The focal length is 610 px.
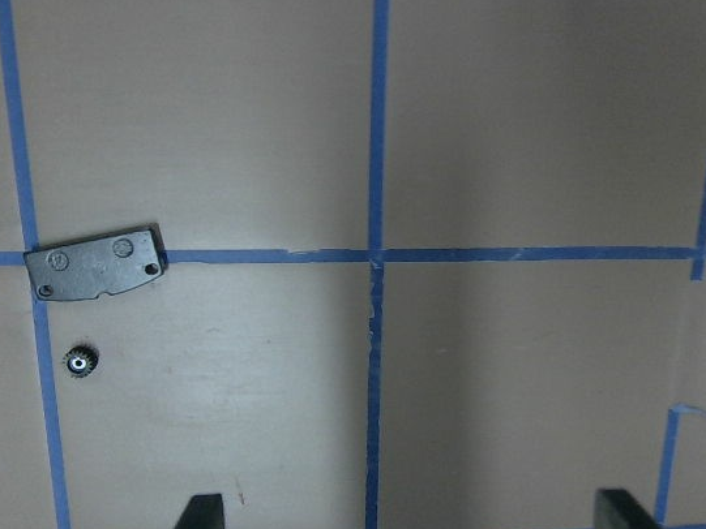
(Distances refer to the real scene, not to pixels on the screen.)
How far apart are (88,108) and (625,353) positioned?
427 millimetres

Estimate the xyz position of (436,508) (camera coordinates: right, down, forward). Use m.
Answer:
(0.068, 0.198, 0.482)

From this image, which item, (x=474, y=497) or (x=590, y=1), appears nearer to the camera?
(x=590, y=1)

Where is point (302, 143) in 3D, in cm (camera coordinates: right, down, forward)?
(-3.5, -8.3, 41.9)

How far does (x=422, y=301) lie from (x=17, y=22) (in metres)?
0.327

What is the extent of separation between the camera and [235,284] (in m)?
0.436

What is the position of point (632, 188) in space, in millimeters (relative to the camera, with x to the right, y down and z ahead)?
(202, -55, 438)

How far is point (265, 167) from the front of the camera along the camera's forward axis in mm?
421

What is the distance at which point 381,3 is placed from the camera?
1.322ft

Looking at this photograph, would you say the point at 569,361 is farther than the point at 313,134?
Yes

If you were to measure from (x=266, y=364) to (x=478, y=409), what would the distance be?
6.58 inches

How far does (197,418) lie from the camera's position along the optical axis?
0.456 meters

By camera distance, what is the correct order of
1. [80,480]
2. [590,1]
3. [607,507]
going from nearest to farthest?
1. [607,507]
2. [590,1]
3. [80,480]

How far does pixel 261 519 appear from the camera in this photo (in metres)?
0.476

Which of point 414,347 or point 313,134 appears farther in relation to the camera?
point 414,347

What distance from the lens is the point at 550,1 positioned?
0.409 meters

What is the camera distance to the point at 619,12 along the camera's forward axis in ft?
1.353

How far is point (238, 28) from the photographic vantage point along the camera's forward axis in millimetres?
401

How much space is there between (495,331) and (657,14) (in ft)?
0.804

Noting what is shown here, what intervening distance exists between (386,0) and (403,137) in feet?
0.289

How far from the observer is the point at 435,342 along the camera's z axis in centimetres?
45.3

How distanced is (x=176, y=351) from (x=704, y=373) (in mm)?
407

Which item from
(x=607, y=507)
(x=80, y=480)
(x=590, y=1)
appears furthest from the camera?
(x=80, y=480)
